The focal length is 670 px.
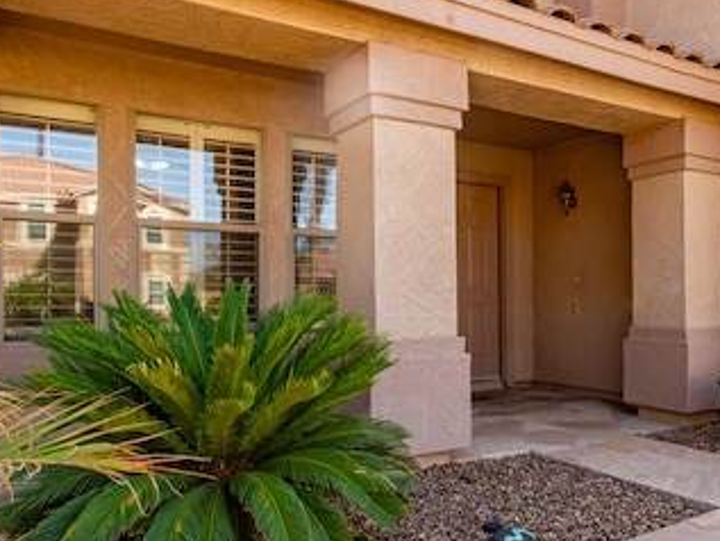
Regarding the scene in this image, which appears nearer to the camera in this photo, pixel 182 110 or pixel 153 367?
pixel 153 367

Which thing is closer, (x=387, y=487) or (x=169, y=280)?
(x=387, y=487)

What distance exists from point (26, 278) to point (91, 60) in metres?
1.65

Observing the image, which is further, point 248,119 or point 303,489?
point 248,119

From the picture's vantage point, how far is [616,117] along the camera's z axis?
18.0 ft

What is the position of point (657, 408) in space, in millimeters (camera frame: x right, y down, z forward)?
(2731, 1261, 5679)

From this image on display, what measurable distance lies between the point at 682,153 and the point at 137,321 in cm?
459

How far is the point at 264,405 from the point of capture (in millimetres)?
2752

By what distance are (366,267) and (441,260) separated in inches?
20.2

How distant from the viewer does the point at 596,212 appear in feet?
23.4

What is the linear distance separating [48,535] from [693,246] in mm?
5107

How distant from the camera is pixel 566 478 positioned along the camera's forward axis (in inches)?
160

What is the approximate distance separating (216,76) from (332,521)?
4.13 m

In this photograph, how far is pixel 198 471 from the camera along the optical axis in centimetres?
283

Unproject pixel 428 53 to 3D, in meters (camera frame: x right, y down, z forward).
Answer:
(0.47, -1.42, 4.45)

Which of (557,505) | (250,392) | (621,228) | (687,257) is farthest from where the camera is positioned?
(621,228)

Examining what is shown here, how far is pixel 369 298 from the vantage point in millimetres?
4326

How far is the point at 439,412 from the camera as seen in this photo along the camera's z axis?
4393mm

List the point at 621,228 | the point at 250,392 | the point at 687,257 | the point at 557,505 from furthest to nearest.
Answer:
the point at 621,228
the point at 687,257
the point at 557,505
the point at 250,392

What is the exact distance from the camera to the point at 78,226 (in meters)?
5.36

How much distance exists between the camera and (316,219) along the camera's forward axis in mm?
6116

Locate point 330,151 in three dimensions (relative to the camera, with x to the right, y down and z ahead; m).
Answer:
(-0.22, -1.06, 6.19)

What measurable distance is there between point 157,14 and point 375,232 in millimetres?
1713
